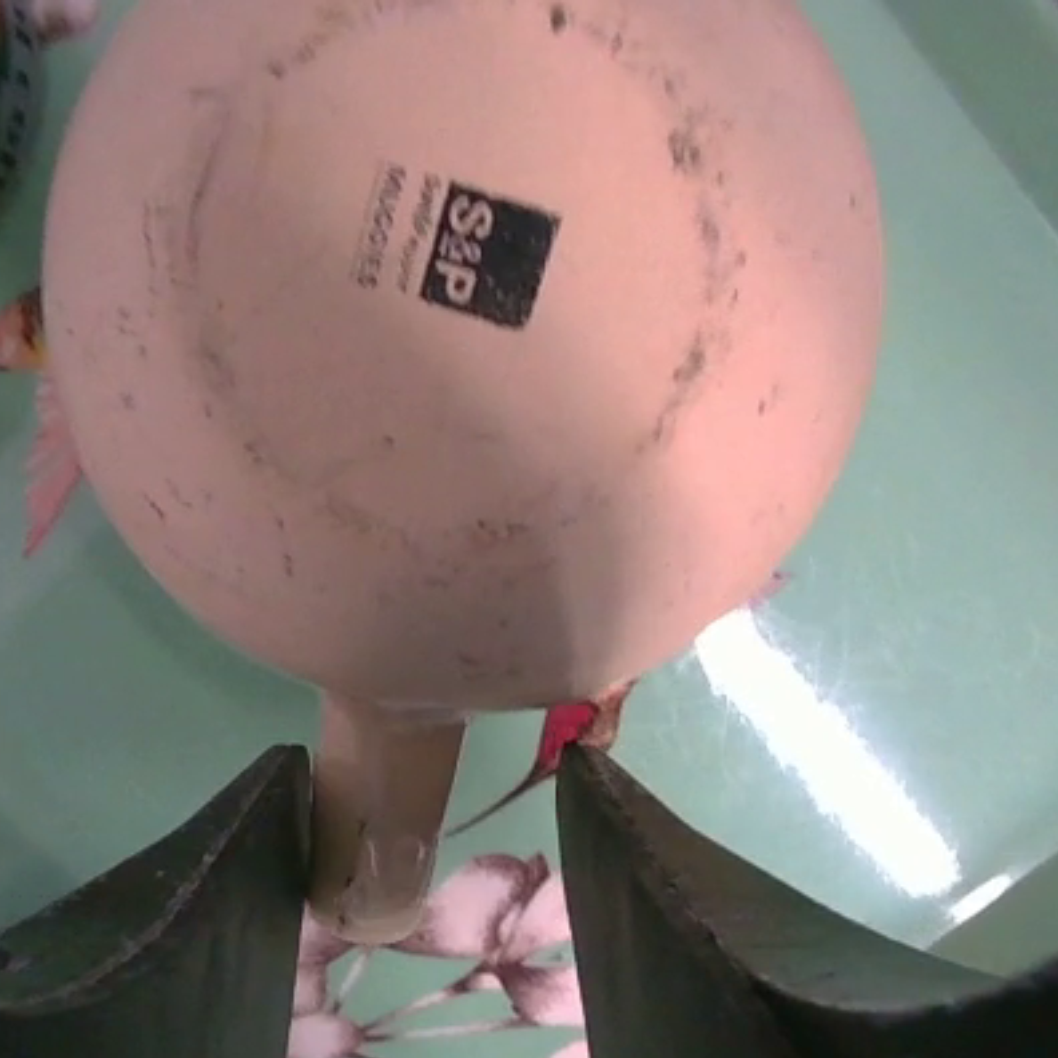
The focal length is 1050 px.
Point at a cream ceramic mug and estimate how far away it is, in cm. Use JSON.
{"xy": [460, 308], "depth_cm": 10.6}
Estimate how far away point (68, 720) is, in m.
0.197
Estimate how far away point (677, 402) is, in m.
0.108
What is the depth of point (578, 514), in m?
0.112
